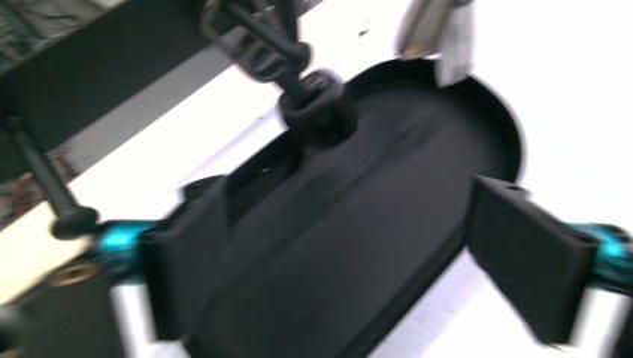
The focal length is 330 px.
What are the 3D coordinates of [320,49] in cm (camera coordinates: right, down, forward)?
(0.4, -14.0, 35.0)

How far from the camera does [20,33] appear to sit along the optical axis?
3.678 ft

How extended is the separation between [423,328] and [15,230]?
1.149 feet

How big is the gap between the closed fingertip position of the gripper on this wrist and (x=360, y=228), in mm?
145

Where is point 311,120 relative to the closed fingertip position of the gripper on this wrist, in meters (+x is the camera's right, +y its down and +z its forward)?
(-0.013, -0.047, 0.105)

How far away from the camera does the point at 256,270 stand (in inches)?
9.59

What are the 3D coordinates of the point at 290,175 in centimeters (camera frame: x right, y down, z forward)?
(-2.2, -0.3, 27.1)

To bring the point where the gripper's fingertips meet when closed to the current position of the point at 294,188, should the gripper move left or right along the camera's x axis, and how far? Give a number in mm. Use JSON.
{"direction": "left", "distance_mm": 28}

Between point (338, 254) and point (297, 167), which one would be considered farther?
point (297, 167)

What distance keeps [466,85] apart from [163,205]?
278 millimetres

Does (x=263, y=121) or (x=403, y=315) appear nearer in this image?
(x=403, y=315)

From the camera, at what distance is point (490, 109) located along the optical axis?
27.1 cm

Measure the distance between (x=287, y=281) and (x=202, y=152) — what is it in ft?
0.472

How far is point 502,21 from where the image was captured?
334mm

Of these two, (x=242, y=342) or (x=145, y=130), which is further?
(x=145, y=130)

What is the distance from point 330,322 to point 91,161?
1072mm

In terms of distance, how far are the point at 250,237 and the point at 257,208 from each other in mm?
25

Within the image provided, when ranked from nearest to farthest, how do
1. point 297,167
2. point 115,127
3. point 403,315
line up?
point 403,315 → point 297,167 → point 115,127

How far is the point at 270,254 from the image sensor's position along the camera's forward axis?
0.248 metres

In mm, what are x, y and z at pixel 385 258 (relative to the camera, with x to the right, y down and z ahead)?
(52, 60, 244)

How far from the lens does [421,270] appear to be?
0.782ft

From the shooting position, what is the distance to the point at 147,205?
283 mm

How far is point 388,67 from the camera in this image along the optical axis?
28.7cm

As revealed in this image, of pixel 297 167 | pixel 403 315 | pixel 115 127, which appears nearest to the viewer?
pixel 403 315

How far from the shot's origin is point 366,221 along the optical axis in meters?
0.255

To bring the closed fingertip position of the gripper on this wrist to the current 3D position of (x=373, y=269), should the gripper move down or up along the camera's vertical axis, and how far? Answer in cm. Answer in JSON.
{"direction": "down", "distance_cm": 6.0}
